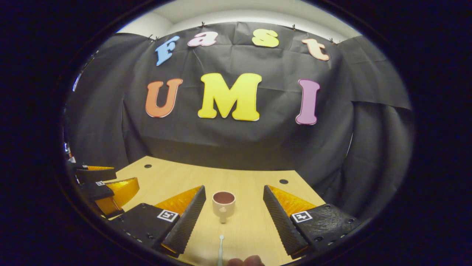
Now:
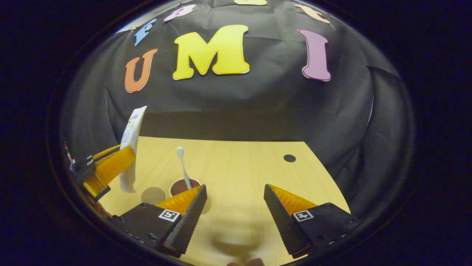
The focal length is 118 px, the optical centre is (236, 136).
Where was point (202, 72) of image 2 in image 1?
[224, 116]
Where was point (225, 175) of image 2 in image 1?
[240, 193]
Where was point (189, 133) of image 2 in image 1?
[205, 162]
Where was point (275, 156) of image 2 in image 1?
[273, 180]
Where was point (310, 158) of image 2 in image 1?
[299, 181]
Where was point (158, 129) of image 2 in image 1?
[177, 155]
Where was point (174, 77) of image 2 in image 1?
[199, 115]
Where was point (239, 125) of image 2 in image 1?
[247, 158]
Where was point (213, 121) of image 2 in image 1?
[227, 154]
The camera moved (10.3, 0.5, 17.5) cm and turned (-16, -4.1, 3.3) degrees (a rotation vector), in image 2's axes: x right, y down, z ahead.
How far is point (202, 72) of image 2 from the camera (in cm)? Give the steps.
Match in image 1: (224, 116)
Lens distortion: too large to triangulate
Depth by eye ≈ 40.5 cm
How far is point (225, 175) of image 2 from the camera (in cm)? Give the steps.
Match in image 1: (240, 193)
Lens distortion: too large to triangulate
Depth by eye ≈ 36.3 cm
